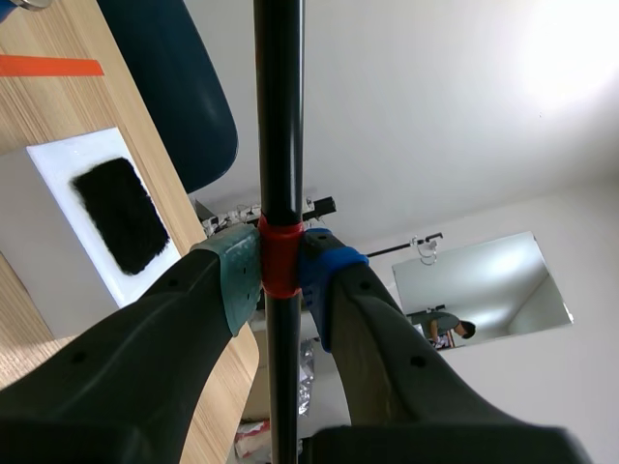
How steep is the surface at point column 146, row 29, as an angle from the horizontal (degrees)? 68
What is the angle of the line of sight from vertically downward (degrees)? 77
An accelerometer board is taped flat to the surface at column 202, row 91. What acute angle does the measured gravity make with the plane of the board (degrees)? 48
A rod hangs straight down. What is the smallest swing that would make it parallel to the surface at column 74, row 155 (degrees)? 89
